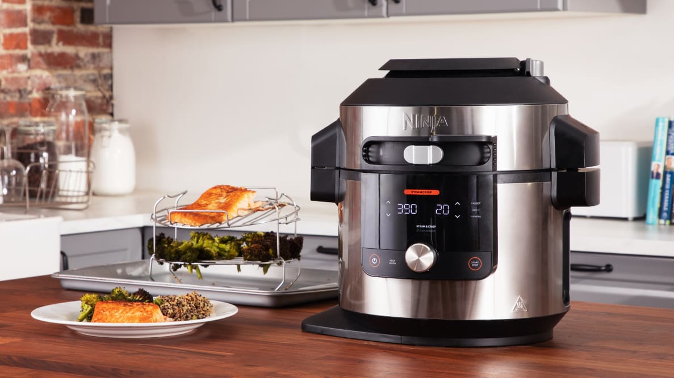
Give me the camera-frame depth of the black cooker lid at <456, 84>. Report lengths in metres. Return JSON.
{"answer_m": 1.60}
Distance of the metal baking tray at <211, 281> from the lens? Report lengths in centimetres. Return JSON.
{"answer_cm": 198}
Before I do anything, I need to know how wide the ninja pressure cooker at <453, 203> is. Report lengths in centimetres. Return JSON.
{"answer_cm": 34}
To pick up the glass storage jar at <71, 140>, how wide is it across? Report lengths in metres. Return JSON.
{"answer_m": 0.08}
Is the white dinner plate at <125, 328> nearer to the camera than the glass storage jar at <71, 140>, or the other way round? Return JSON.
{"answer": "white dinner plate"}
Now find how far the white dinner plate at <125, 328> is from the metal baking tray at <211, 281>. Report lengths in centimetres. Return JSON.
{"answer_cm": 36}
